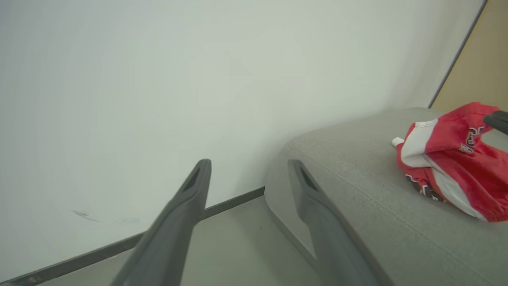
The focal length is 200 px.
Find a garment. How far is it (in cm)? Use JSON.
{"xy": [455, 167], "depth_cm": 29.8}
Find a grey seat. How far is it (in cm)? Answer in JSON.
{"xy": [434, 246], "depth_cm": 28.1}
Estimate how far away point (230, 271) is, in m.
0.52
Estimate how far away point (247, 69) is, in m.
0.47
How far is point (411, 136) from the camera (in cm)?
34.5
